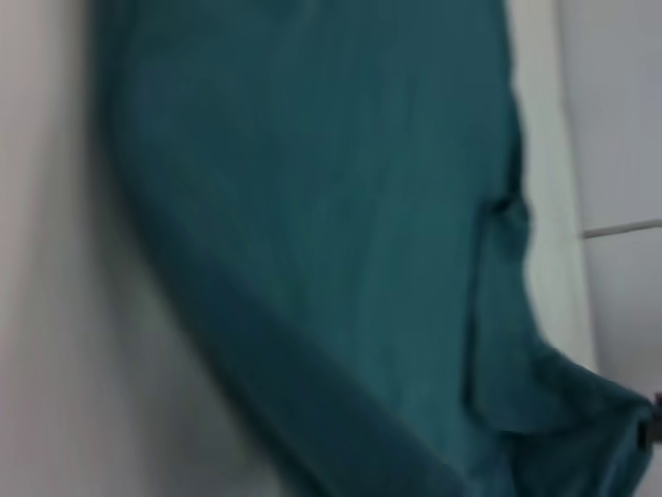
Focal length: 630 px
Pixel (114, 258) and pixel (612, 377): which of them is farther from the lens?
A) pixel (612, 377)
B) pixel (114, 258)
A)
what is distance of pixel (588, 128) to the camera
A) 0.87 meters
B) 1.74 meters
A)
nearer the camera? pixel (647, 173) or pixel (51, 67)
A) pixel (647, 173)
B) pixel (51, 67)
B)
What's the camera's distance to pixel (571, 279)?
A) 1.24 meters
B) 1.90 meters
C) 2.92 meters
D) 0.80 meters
D)
